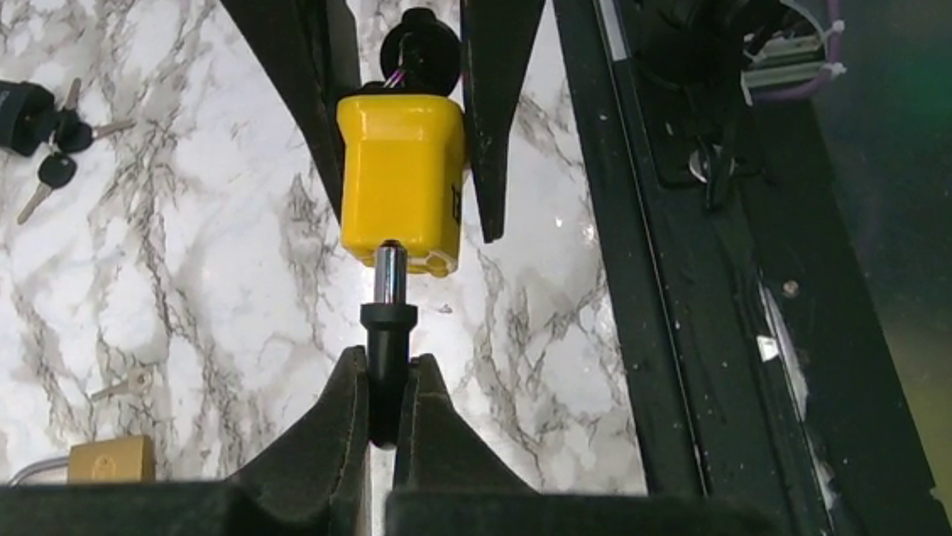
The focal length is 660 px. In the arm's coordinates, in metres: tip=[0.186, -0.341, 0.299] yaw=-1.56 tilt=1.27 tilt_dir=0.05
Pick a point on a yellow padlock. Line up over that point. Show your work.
Yellow padlock: pixel (403, 139)
Where the gripper would land: (395, 370)
Offset right in the picture ≈ 0.005 m
Offset up in the picture ≈ 0.044 m
Picture right, in the arm's axes = (cos(yaw), sin(yaw)) = (cos(-1.56), sin(-1.56)) = (0.011, -1.000)
Picture up, in the arm's axes = (-sin(yaw), cos(yaw)) = (1.000, 0.011)
Move = offset right × picture right + offset up × picture up = 0.005 × (0.011, -1.000) + 0.044 × (1.000, 0.011) = (0.044, -0.005) m
New position = tip + move = (0.186, -0.341) + (0.044, -0.005) = (0.230, -0.346) m
Distance to move = √(0.044² + (-0.005)²) = 0.044 m
Lined up before the move (within 0.02 m)? 0.044 ≥ 0.02, so no
